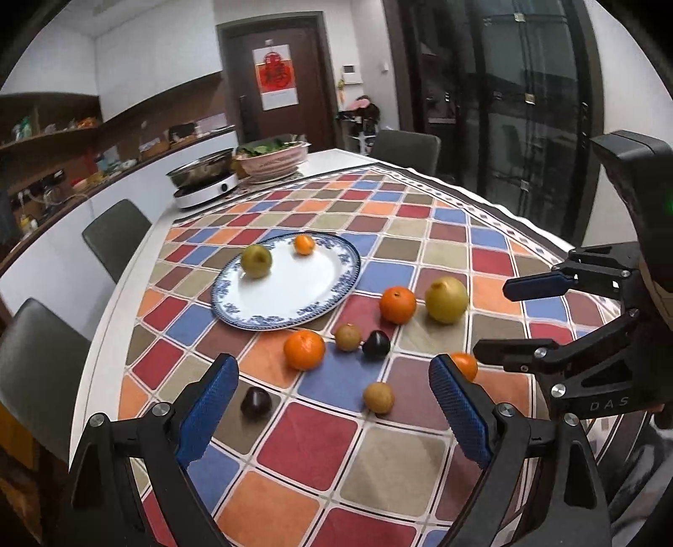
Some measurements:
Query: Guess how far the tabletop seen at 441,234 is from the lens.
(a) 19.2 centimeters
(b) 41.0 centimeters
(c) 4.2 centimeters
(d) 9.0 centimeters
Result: b
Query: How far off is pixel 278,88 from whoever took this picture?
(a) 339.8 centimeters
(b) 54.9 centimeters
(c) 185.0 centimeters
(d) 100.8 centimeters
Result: c
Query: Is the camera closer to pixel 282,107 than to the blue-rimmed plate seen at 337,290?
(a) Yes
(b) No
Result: b
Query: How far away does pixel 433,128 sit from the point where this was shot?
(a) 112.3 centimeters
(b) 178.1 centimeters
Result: b
